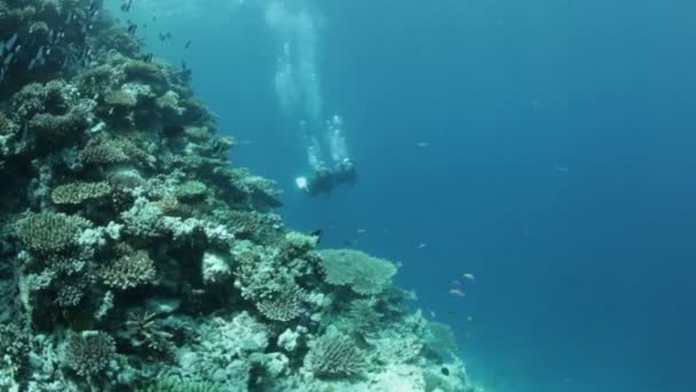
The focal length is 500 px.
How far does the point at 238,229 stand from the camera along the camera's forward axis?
8.85m

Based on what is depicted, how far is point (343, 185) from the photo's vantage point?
88.5 feet

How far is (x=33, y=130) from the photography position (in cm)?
760

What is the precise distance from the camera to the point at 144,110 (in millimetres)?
11281

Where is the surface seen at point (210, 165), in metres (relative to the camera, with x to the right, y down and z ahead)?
(-3.11, -0.68, 11.27)

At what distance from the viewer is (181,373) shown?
5.77 metres

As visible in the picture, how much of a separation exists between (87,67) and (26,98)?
366 centimetres

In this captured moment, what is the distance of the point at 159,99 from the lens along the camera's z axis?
38.4 ft

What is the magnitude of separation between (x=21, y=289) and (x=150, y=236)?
1.60 meters

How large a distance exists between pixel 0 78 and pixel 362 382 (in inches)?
288

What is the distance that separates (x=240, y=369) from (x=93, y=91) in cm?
667

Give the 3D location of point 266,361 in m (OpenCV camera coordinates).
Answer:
(-1.06, 2.14, 6.47)

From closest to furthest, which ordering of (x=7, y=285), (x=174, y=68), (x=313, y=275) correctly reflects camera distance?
(x=7, y=285) < (x=313, y=275) < (x=174, y=68)

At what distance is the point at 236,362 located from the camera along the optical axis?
620 cm

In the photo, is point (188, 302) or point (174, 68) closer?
point (188, 302)

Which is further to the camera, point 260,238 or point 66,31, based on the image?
point 66,31

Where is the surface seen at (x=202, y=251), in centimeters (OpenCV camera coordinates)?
(-211, 80, 722)

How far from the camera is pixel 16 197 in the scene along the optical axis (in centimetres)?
789

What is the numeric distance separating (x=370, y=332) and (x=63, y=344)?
17.8ft

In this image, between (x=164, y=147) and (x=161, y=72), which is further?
(x=161, y=72)

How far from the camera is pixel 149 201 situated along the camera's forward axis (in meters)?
7.73

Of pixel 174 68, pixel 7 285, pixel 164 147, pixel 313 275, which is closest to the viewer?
pixel 7 285

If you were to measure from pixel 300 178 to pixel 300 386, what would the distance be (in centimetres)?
1990
